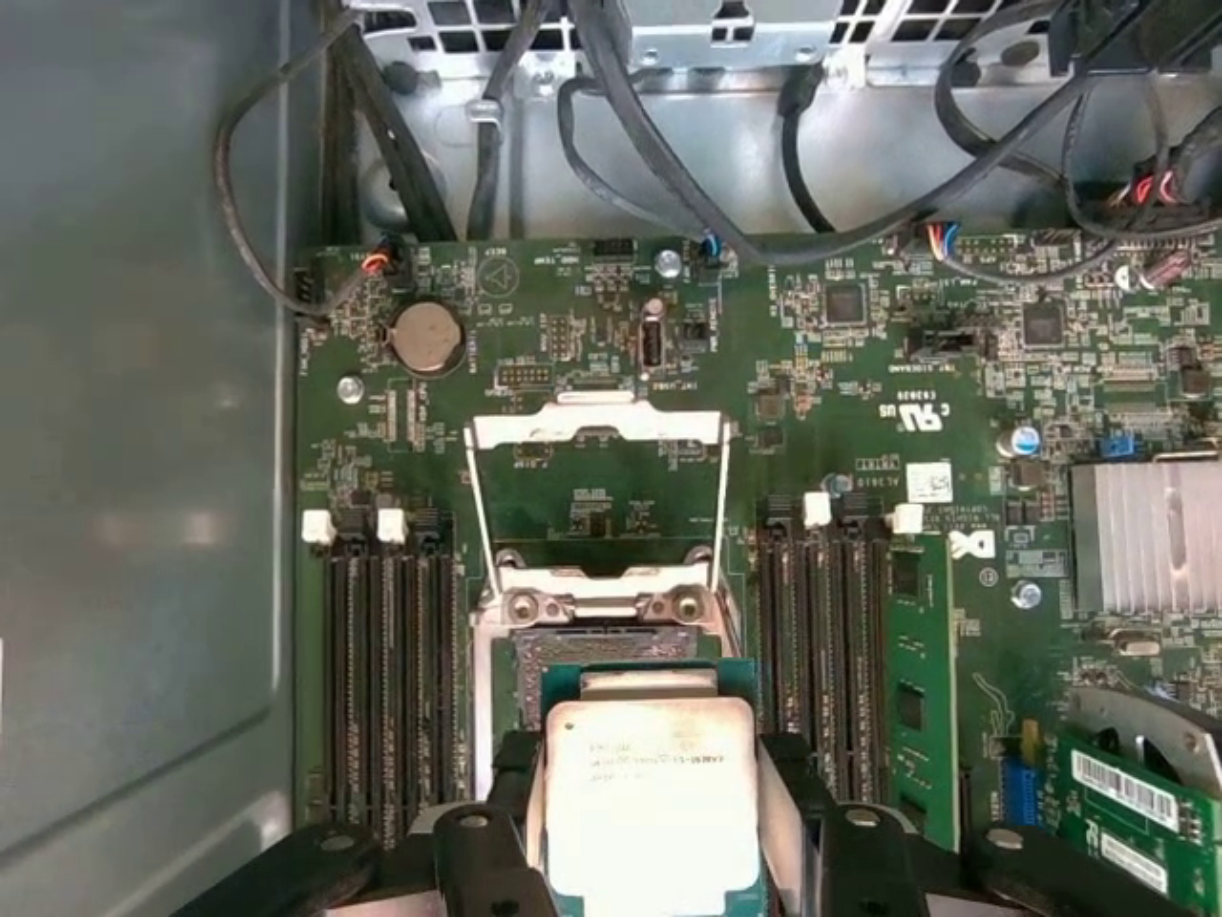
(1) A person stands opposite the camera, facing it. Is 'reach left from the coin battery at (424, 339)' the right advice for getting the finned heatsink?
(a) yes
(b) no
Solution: (a)
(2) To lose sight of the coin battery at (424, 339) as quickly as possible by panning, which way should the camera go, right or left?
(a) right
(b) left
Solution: (a)
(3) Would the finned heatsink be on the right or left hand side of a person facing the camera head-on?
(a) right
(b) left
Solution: (b)
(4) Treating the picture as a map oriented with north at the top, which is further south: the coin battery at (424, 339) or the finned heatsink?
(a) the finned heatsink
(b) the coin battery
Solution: (a)
